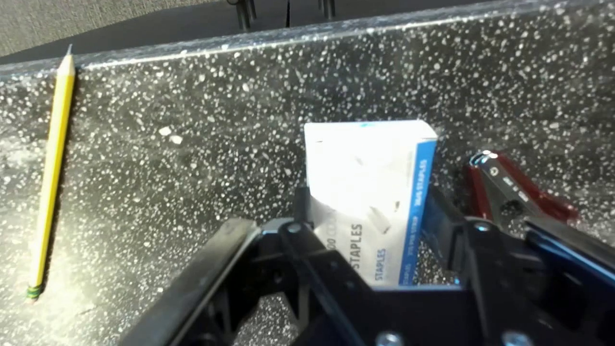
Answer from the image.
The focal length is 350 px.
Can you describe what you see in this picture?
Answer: My gripper is around a white and blue box of staples on a dark speckled countertop, with a yellow pencil on the left and a dark red and black tool on the right.
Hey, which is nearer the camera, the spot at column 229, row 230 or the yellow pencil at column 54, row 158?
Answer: The spot at column 229, row 230.
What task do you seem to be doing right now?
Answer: I seem to be grasping a box of staples.
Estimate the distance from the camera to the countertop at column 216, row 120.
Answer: Roughly 7.5 inches.
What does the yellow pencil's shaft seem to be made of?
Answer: Painted wood
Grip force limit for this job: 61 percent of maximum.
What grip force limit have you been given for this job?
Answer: 61 percent of maximum
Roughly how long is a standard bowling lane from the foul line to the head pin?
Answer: It is about 18 meters, or 60 feet, long.
